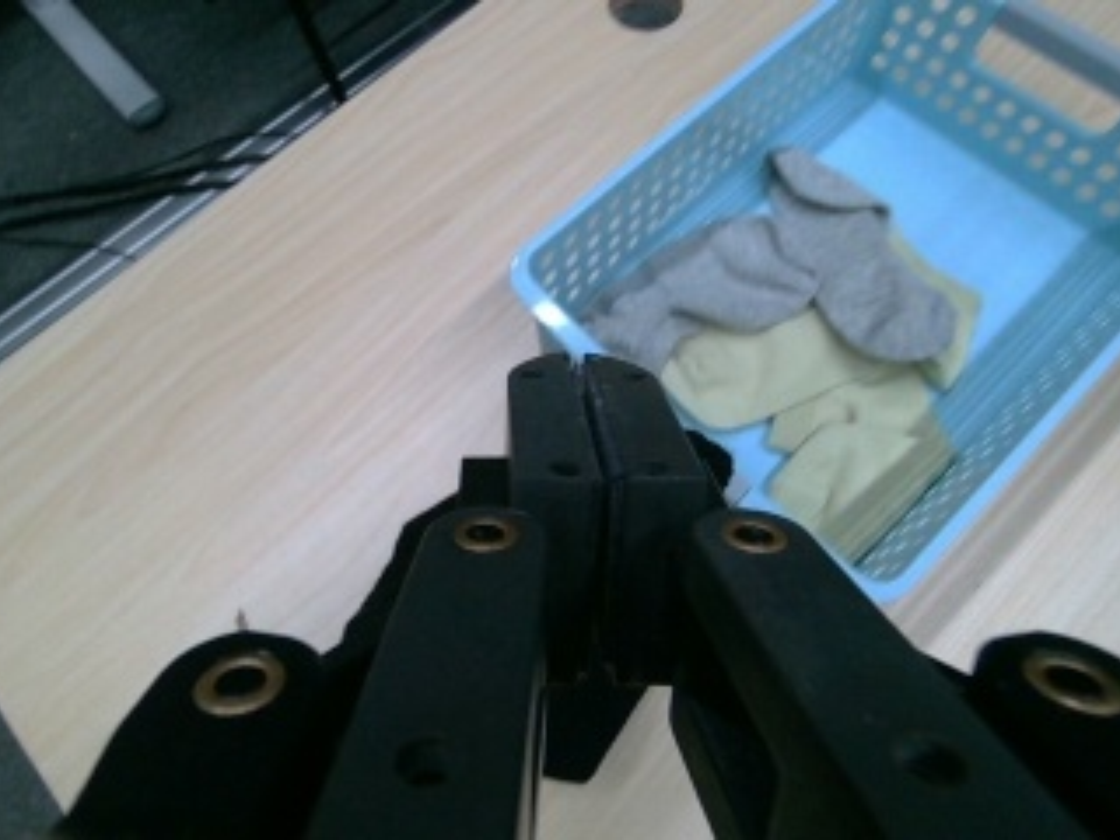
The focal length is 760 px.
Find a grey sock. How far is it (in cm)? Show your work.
Location: (883, 306)
Edges: (816, 279), (888, 230)
Span in pixels = √((888 − 816)² + (279 − 230)²) = 87 px
Actual span ≈ 4.7 cm
Depth = focal length × actual span / span in pixels = 760 × 4.7 / 87 = 41.1 cm
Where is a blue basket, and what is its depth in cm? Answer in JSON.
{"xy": [1072, 215], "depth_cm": 42.2}
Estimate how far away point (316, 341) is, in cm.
43.0
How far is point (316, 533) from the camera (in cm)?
38.9
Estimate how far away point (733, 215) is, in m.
0.44
